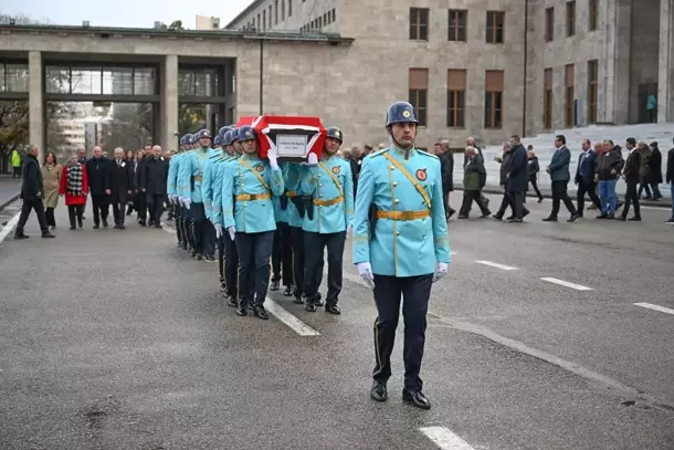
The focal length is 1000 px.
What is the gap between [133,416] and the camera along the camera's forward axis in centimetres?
651

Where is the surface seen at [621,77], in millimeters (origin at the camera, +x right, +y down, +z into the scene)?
(14535, -7508, 50896)

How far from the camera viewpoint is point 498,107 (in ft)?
213

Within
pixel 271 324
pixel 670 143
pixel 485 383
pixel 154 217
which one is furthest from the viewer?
pixel 670 143

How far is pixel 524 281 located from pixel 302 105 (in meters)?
47.9

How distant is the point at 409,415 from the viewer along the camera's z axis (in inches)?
257

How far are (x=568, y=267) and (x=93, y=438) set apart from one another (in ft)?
34.1

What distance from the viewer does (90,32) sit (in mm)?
56576

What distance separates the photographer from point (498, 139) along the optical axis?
64.7 meters

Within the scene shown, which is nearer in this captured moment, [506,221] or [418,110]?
[506,221]

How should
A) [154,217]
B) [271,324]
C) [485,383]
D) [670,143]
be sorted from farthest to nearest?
[670,143] > [154,217] > [271,324] > [485,383]

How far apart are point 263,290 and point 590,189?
16.7 meters

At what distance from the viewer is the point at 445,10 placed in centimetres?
6341

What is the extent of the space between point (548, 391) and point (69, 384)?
353cm

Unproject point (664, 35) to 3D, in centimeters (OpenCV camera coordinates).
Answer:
(1483, -856, 4511)

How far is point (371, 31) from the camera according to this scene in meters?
61.9

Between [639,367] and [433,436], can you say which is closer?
[433,436]

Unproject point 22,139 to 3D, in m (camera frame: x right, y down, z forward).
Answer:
(-23.24, -6.29, 73.45)

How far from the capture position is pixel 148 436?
604 centimetres

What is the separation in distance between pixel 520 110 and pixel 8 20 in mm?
33754

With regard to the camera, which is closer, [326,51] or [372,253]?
[372,253]

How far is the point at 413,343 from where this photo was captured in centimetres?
689

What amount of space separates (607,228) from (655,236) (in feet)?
6.91
